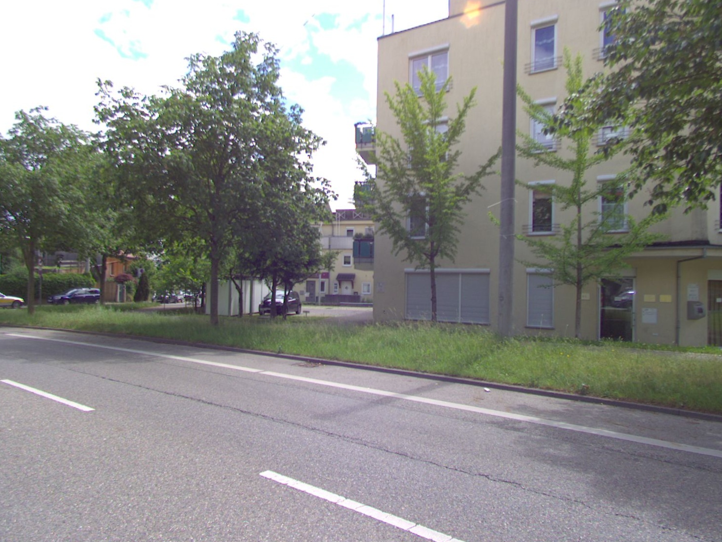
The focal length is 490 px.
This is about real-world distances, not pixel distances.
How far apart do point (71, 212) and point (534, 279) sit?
1877 centimetres

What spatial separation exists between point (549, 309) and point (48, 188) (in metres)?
21.1

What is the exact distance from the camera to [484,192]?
18.8 m

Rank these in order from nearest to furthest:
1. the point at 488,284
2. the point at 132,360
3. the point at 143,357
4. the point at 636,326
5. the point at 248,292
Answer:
the point at 132,360
the point at 143,357
the point at 488,284
the point at 636,326
the point at 248,292

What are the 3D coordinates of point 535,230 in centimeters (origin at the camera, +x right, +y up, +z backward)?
(630, 143, -1806)

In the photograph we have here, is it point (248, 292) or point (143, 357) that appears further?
point (248, 292)

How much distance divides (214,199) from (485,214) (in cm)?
1031

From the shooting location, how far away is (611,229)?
1458cm

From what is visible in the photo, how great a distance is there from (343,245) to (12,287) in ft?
95.9

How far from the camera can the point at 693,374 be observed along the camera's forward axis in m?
7.41

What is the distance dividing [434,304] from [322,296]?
117 ft

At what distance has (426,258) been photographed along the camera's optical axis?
17480mm

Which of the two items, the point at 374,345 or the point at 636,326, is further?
the point at 636,326

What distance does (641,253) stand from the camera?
15.0 m

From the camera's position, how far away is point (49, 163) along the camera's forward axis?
21.8 m

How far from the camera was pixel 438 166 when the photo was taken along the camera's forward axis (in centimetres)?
1419

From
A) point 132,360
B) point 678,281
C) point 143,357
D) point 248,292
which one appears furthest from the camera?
point 248,292

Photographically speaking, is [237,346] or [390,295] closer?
[237,346]

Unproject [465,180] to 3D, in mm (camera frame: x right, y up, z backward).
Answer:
(4055, 3410, -19258)

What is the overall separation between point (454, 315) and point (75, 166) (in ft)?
56.5

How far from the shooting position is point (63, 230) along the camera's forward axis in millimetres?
20746

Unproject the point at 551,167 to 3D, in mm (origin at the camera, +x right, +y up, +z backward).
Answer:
(6741, 3545, -17645)

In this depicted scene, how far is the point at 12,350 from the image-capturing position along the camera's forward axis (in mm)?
11249
